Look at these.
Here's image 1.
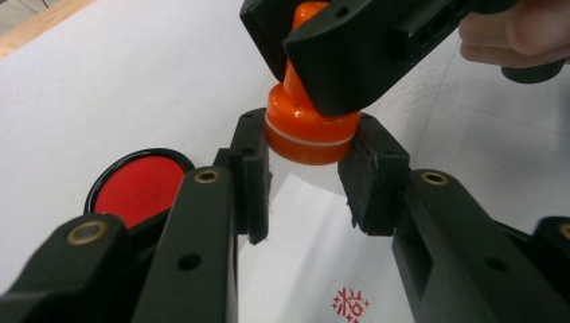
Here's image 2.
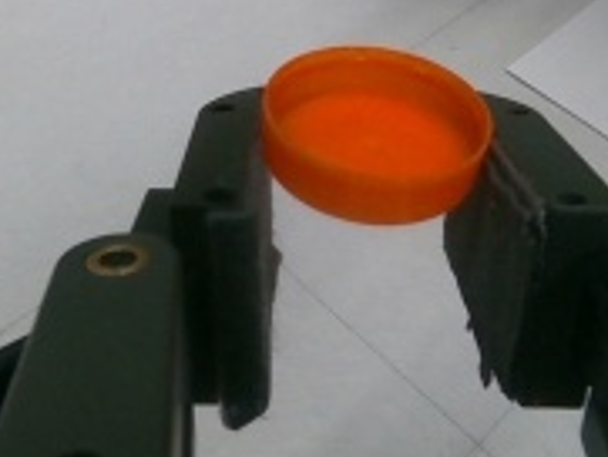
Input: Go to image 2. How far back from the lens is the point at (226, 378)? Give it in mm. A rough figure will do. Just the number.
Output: 87
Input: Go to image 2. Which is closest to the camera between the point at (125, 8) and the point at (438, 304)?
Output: point at (438, 304)
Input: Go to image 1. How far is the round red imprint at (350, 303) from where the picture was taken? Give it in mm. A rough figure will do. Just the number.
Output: 140
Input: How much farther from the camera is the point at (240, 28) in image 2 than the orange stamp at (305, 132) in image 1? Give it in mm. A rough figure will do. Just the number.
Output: 143
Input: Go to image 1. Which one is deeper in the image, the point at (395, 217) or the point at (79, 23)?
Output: point at (79, 23)
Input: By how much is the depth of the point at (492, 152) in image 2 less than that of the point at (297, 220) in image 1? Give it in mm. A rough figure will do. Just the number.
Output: 67
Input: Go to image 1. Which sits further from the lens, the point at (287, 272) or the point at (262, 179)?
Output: point at (287, 272)
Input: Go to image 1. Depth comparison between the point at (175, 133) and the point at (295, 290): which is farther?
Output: point at (175, 133)
